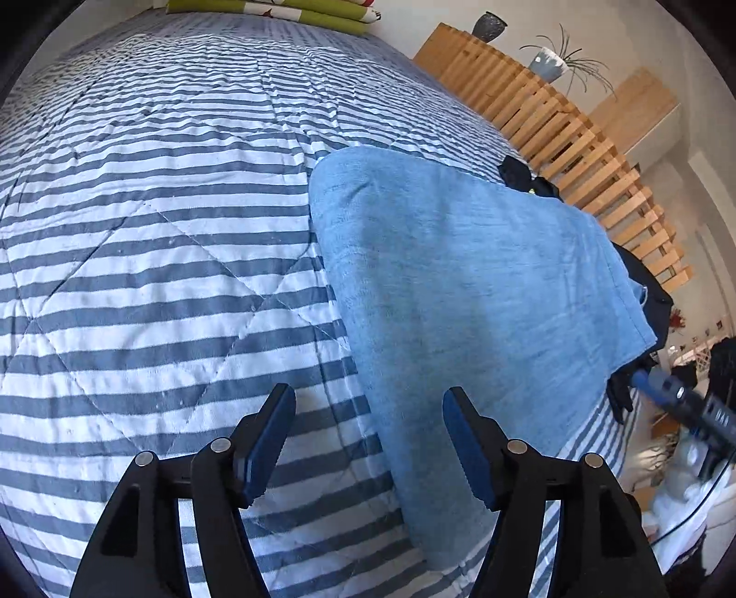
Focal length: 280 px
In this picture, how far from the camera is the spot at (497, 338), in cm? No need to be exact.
21 cm
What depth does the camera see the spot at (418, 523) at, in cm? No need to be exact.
12 cm
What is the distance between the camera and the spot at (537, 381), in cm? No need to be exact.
21 cm
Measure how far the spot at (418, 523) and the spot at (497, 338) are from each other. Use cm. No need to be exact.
15 cm
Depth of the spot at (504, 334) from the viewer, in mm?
211 mm
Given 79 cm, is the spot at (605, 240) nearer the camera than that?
yes
